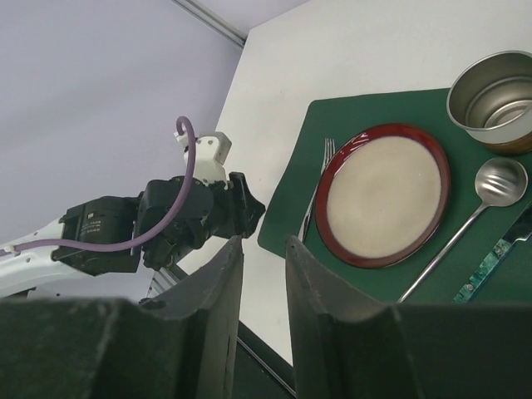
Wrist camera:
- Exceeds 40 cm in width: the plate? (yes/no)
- No
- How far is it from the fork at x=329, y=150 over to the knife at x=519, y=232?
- 29.6 cm
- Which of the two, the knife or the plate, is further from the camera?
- The plate
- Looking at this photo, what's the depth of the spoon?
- 32.2 cm
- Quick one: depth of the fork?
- 54.6 cm
